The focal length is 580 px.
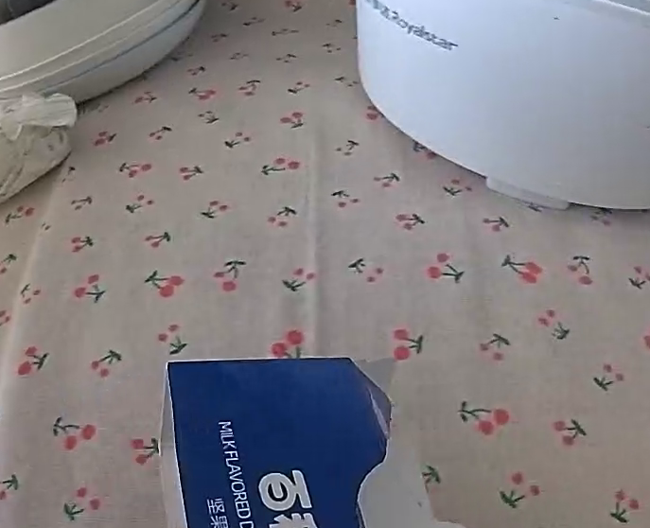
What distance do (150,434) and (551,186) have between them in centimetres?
19.8

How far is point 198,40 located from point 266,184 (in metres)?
0.174

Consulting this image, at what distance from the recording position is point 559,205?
0.266 metres

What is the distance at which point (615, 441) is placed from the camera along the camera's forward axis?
0.611 feet

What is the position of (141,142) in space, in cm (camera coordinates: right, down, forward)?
(-10.1, -7.2, 31.2)

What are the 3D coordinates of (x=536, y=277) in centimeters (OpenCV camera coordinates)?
(8.9, 0.3, 23.7)

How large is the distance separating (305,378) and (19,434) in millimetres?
133

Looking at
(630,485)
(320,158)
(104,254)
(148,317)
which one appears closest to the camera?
(630,485)

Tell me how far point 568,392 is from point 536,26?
0.138 m

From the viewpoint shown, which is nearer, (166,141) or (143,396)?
(143,396)

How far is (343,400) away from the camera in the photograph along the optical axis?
13.5 cm

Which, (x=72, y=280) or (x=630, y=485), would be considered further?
(x=72, y=280)

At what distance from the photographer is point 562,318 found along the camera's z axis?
0.223 meters

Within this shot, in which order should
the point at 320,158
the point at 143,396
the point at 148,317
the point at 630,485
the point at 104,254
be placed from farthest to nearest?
the point at 320,158
the point at 104,254
the point at 148,317
the point at 143,396
the point at 630,485

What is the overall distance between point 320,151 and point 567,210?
0.409 feet

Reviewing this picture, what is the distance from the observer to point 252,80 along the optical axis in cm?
34.7

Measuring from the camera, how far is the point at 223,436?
121mm

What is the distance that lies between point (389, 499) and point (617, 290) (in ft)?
0.558

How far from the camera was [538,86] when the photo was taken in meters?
0.217

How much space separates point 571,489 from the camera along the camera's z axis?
0.175 meters

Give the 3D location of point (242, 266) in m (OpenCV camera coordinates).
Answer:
(-0.035, 0.000, 0.246)

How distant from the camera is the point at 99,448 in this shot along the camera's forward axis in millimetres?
193
